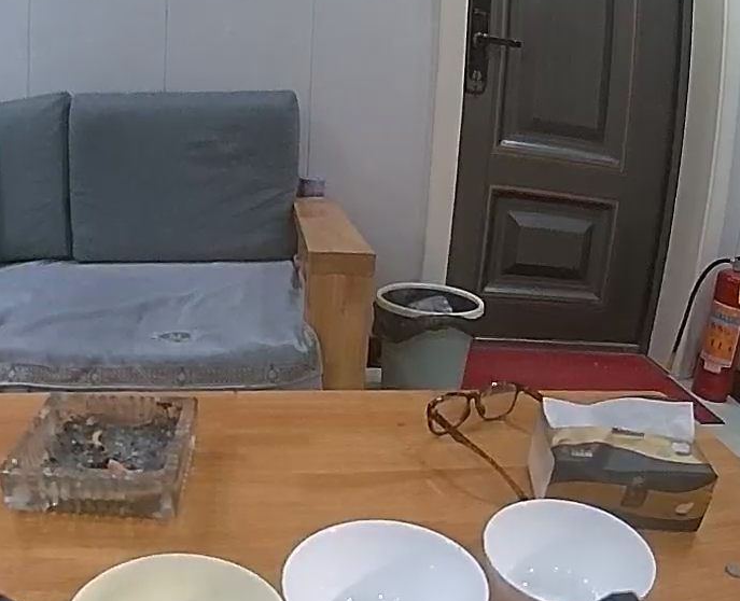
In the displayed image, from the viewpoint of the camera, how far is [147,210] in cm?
164.6

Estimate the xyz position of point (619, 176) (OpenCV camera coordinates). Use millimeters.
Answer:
(894, -465, 2227)

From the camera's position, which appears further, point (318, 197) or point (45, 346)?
point (318, 197)

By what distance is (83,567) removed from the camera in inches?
16.33

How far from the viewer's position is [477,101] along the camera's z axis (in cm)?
206.9

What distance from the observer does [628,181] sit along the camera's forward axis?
7.341ft

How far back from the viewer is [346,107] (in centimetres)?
180.8

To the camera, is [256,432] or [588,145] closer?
[256,432]

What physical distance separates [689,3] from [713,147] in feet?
1.819

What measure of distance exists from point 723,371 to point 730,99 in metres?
0.930

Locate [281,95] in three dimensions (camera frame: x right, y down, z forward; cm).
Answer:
(-22.2, -54.8, 168.1)

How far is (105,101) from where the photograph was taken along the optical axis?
5.208 ft

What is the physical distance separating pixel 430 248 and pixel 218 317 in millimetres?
848

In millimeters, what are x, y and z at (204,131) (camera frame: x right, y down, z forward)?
(-416, -444, 1630)

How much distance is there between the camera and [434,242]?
1.969 metres

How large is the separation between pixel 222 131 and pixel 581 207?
1.269 m

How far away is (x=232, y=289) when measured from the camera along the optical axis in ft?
4.826

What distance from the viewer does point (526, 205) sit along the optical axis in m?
2.207

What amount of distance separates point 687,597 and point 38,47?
1.902 m

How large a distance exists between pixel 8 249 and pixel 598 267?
6.369 feet

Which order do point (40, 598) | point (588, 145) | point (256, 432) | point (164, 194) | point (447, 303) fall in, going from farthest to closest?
point (588, 145) → point (447, 303) → point (164, 194) → point (256, 432) → point (40, 598)

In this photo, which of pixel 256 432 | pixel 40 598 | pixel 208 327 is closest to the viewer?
pixel 40 598

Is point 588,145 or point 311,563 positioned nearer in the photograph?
point 311,563
